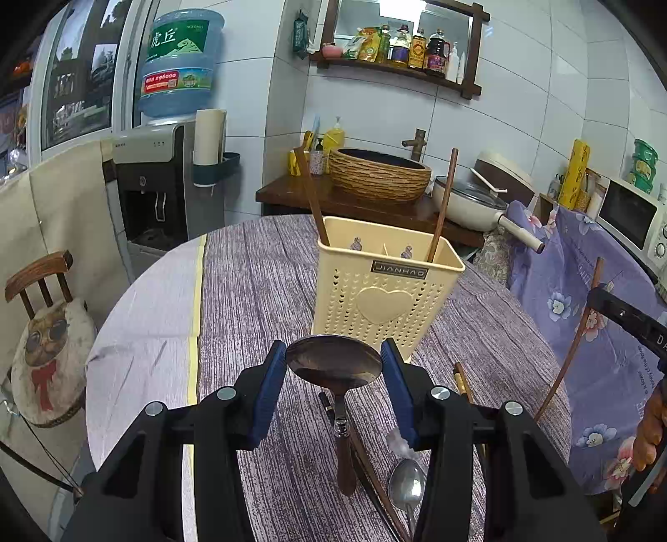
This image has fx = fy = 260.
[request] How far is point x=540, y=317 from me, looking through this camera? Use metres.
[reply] Looks like 0.730 m.
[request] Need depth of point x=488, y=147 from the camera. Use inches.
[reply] Its depth is about 37.1 in.
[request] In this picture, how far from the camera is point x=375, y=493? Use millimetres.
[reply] 175 mm.
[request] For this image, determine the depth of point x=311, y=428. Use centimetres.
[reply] Around 22.8 cm.
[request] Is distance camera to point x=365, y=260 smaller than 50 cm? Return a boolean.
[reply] true
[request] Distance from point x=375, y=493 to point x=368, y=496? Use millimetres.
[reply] The distance is about 8 mm.
